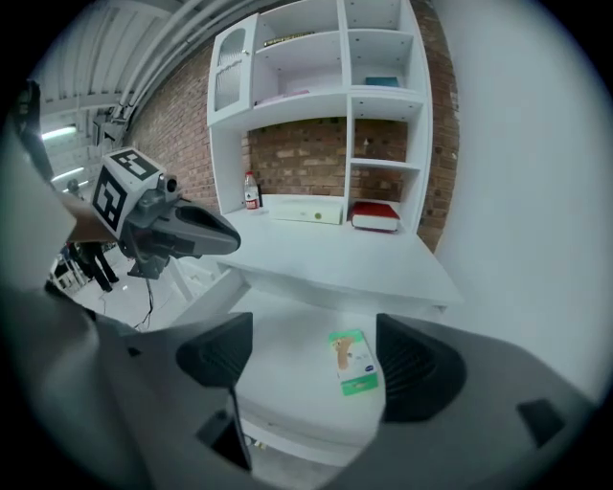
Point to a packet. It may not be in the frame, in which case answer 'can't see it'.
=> (352, 363)
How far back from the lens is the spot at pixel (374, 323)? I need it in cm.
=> 30.9 cm
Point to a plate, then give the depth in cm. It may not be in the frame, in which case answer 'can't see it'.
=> can't see it
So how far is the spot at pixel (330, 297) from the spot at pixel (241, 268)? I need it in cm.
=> 23.4 cm
